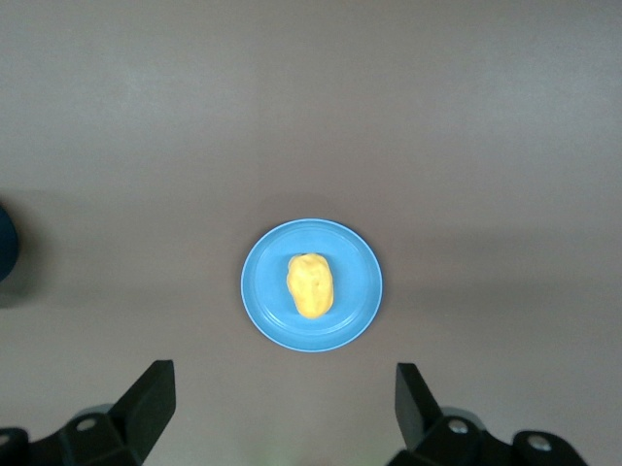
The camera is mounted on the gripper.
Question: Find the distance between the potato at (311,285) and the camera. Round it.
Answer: 49 centimeters

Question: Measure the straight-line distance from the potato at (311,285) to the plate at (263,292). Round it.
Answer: 9 centimeters

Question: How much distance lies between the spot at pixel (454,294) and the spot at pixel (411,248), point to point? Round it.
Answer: 10 centimeters

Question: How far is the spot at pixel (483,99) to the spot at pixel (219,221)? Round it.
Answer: 39 centimeters

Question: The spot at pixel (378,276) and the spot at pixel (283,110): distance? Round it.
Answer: 26 centimeters

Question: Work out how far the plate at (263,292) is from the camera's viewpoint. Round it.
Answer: 55 centimeters

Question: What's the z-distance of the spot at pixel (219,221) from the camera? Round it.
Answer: 53 centimeters

